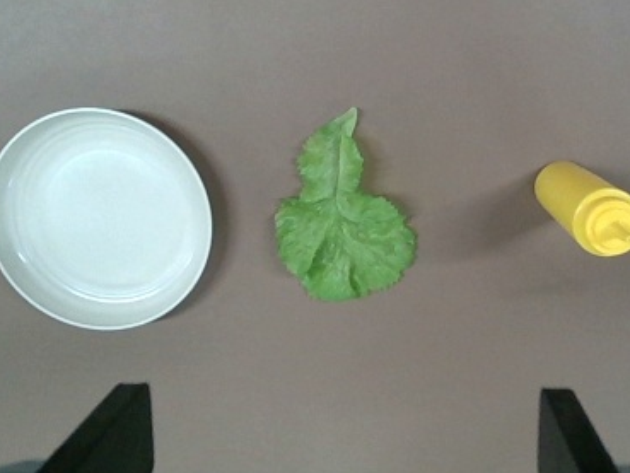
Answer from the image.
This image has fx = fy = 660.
If the green lettuce leaf were pushed straight toward the yellow squeeze bottle located at 598,212, which way would it move from the camera's view, right or left?

right

If I want to set a napkin beside the green lettuce leaf on the side facing the yellow squeeze bottle located at 598,212, which side of the green lettuce leaf is that in the image, right or left?

right

